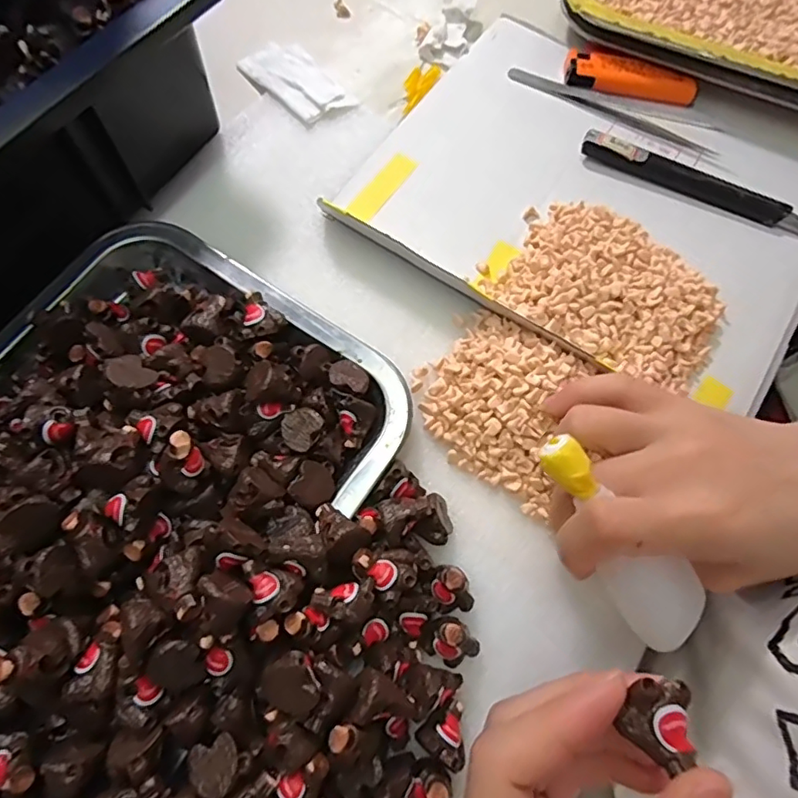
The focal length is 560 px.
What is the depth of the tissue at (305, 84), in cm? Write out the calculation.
Edges: (237, 62), (358, 103)
Actual size across the view ~ 7.8 cm
Size in the image = sqrt((358 - 237)**2 + (103 - 62)**2) = 128 px
Depth = focal length * actual size / size in the image = 560 * 7.8 / 128 = 34.1 cm
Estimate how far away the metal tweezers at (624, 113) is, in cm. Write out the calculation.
Edges: (509, 69), (715, 151)
Actual size across the view ~ 13.7 cm
Size in the image = sqrt((715 - 509)**2 + (151 - 69)**2) = 222 px
Depth = focal length * actual size / size in the image = 560 * 13.7 / 222 = 34.6 cm
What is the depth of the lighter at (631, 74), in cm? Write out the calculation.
Edges: (564, 64), (697, 92)
Actual size across the view ~ 8.4 cm
Size in the image = sqrt((697 - 564)**2 + (92 - 64)**2) = 136 px
Depth = focal length * actual size / size in the image = 560 * 8.4 / 136 = 34.6 cm
